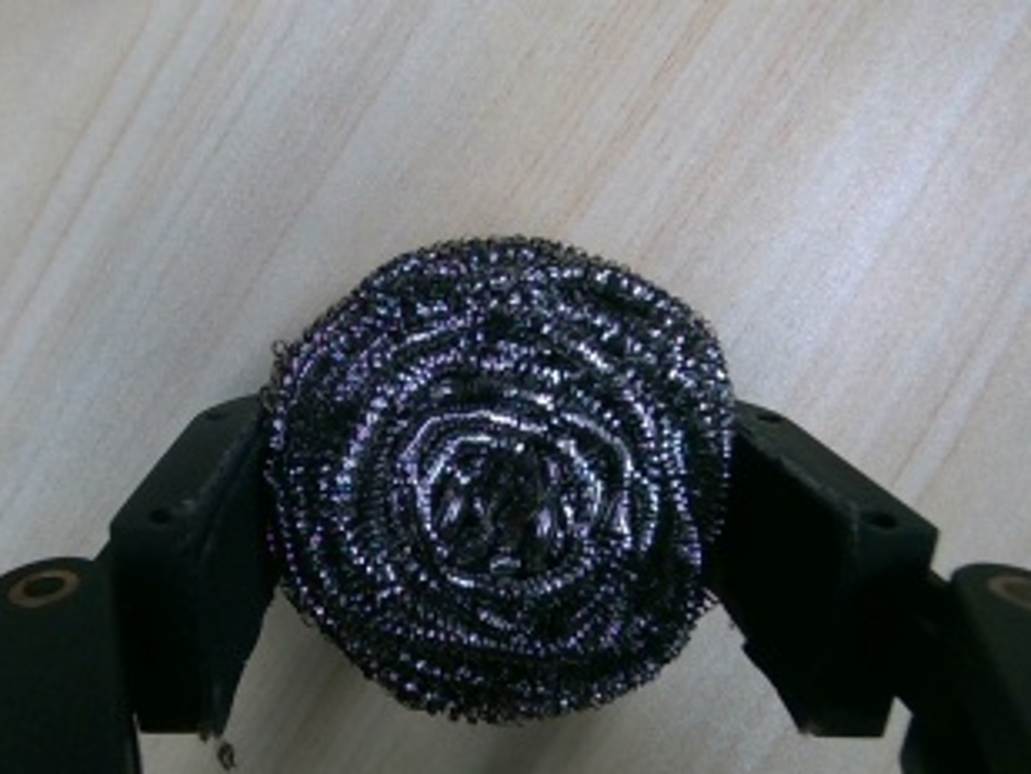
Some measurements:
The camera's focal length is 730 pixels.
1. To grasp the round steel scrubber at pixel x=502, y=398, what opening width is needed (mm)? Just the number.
53
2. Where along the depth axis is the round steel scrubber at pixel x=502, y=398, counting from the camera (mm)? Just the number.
81
